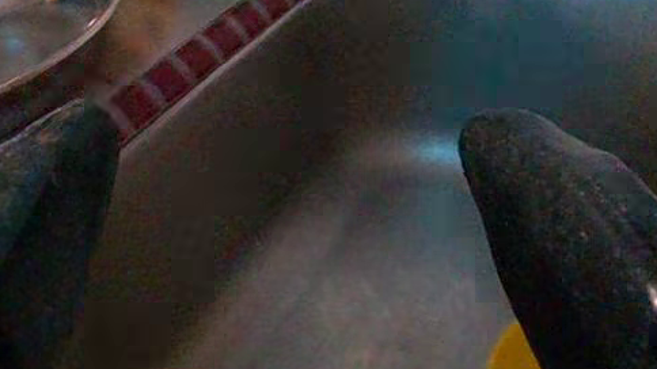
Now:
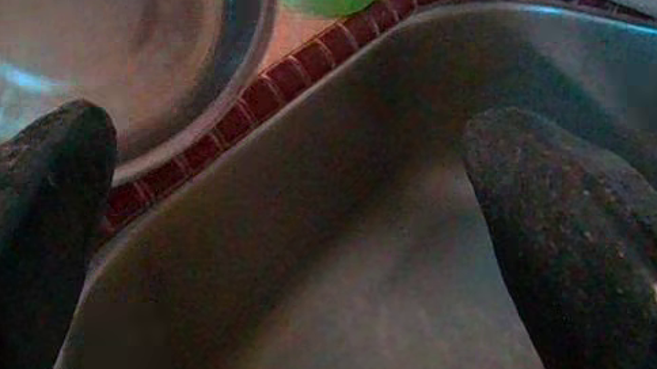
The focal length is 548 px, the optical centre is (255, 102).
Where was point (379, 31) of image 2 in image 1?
[292, 2]
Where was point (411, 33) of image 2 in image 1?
[326, 1]
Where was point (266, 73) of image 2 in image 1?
[174, 54]
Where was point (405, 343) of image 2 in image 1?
[349, 318]
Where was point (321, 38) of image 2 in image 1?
[230, 14]
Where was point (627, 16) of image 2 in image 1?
out of view
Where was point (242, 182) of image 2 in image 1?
[157, 170]
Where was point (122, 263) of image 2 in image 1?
hidden
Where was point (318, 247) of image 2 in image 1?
[253, 231]
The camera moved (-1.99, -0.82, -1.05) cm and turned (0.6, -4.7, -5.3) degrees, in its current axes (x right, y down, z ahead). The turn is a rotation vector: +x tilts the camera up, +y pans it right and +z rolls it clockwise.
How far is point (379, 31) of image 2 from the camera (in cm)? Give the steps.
In image 1: (292, 2)
Lens distortion: small
Corrected for the turn = (292, 2) rotated by (-0.6, 4.7, 5.3) degrees = (346, 13)
Disparity in x = 346 - 379 = -33 px
Pixels from centre = 346 - 255 = 91 px
Depth = (focal length * move right - pixels from centre * move ahead) / disparity = (548 * (-1.99) - 91 * (-1.05)) / (-33) = (-1090.52 - (-95.55)) / (-33) = -994.97 / (-33) = 30.2 cm
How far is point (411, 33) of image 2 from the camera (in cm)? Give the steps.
In image 1: (326, 1)
Lens distortion: small
Corrected for the turn = (326, 1) rotated by (-0.6, 4.7, 5.3) degrees = (381, 15)
Disparity in x = 381 - 411 = -30 px
Pixels from centre = 381 - 255 = 126 px
Depth = (focal length * move right - pixels from centre * move ahead) / disparity = (548 * (-1.99) - 126 * (-1.05)) / (-30) = (-1090.52 - (-132.3)) / (-30) = -958.22 / (-30) = 31.9 cm
